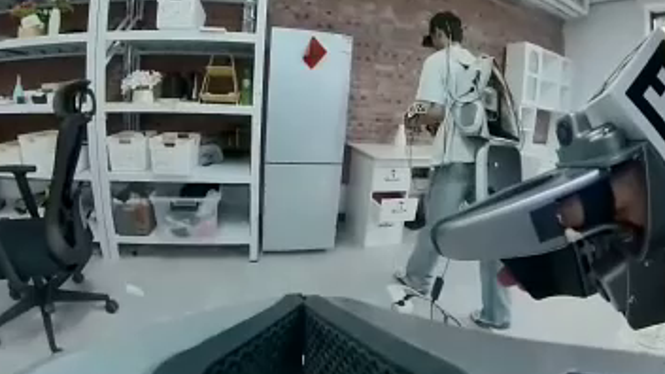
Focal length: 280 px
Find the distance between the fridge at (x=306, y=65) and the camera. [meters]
1.724 m
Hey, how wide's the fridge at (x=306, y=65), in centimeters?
52.0 cm
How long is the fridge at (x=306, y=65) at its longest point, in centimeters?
148.1 cm
